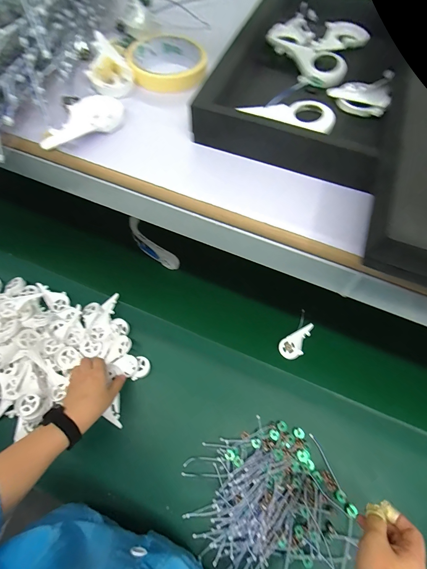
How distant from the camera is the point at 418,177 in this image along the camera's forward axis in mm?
163

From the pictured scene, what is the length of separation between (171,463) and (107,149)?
550 mm

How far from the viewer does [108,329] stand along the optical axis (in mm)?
629

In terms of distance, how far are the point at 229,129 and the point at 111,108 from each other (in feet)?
0.451

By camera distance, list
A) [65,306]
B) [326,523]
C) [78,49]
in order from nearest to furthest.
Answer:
[78,49], [326,523], [65,306]

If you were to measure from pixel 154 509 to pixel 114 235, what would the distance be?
0.627 m

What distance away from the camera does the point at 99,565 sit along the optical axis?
11.67 inches

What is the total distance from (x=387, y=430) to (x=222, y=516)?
0.372m

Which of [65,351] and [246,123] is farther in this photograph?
[65,351]

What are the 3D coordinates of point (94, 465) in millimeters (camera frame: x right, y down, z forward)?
(-226, 343, 520)

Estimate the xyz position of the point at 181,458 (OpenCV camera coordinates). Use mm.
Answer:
(-62, 341, 540)

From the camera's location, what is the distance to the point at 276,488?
501 mm

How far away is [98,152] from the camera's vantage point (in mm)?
284

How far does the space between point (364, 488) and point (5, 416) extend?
0.733 m

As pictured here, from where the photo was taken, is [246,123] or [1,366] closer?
[246,123]

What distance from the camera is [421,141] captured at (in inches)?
6.94

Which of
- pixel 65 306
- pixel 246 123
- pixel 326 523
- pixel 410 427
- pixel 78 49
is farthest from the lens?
pixel 65 306

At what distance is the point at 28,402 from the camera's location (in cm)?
54.6

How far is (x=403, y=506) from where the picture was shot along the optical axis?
20.74 inches

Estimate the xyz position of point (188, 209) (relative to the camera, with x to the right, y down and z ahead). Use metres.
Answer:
(-0.024, -0.070, 0.257)

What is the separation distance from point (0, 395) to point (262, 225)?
0.648 metres

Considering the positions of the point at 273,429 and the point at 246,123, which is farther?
the point at 273,429

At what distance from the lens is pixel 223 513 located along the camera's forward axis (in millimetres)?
481
